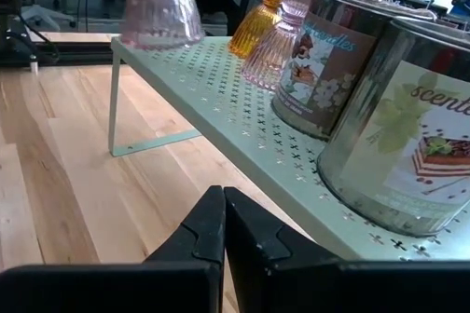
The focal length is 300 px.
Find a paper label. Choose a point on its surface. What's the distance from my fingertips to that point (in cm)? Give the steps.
Where the fingertips would meet: pixel (228, 197), depth ≈ 10.9 cm
Paper label: pixel (418, 164), depth ≈ 13.3 cm
Ahead = object depth − fingertip depth = 13.3 − 10.9 = 2.4 cm
Right of the fingertips ≈ 8.6 cm
Down from the fingertips ≈ -1.1 cm
Total distance = √(ahead² + right² + down²) = √(2.4² + 8.6² + (-1.1)²) = 9.0 cm
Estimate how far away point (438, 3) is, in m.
2.791
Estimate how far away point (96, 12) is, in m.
3.557
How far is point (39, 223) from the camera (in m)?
0.289
